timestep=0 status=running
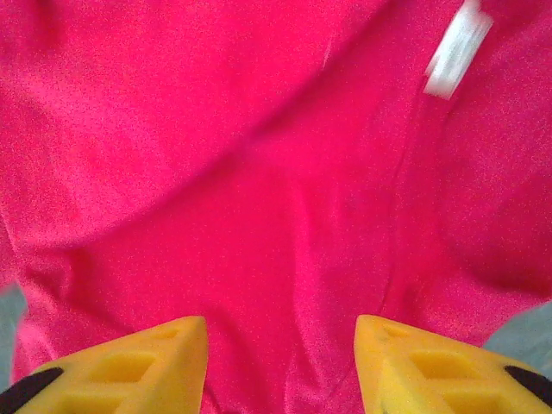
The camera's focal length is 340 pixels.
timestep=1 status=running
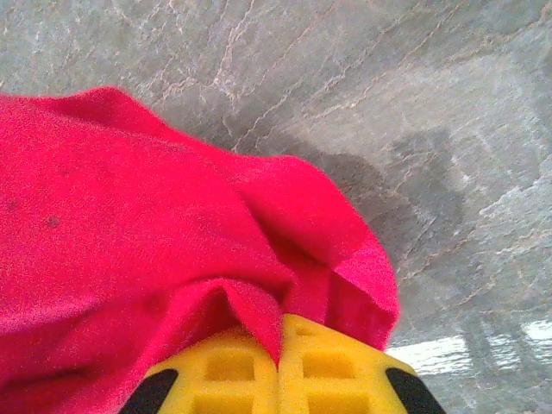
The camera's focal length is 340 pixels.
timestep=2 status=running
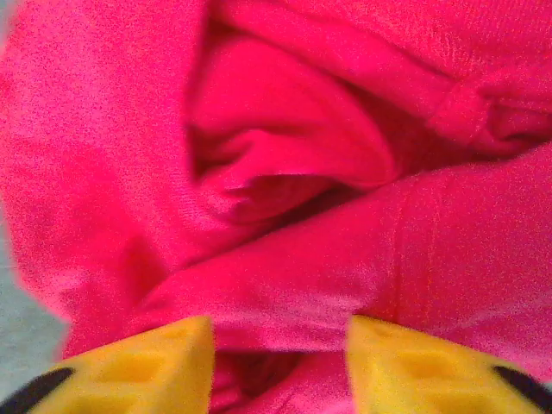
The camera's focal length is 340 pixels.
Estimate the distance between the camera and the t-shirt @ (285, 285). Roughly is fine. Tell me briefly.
It's 9 cm away.

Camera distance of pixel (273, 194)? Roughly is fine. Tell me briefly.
Estimated at 10 cm.

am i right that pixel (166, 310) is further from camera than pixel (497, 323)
yes

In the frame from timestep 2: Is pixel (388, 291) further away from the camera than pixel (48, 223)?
no

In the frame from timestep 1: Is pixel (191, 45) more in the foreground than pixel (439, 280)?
no

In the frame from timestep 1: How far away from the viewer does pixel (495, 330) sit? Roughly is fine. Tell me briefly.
The depth is 17 cm.

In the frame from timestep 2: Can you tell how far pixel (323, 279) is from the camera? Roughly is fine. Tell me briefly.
Close to 9 cm.

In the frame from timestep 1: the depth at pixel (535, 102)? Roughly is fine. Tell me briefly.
Estimated at 15 cm.

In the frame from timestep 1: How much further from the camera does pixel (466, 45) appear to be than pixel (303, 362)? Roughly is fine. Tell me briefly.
That's about 9 cm.

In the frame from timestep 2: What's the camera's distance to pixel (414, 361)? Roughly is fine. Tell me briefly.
The camera is 7 cm from pixel (414, 361).

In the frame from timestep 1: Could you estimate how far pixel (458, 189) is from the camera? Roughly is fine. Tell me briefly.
Maybe 17 cm.

